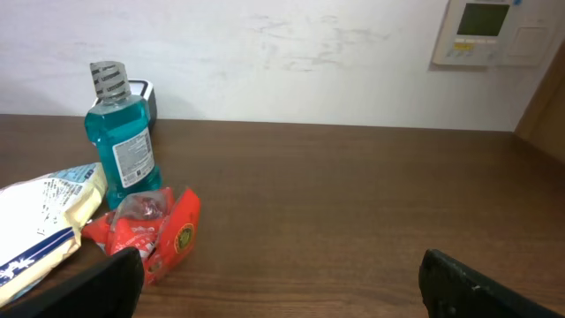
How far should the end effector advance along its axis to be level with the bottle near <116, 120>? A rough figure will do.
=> around 9 in
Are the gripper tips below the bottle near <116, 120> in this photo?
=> yes
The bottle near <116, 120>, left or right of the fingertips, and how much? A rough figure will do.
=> left 7 in
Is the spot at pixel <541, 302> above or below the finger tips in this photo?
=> below
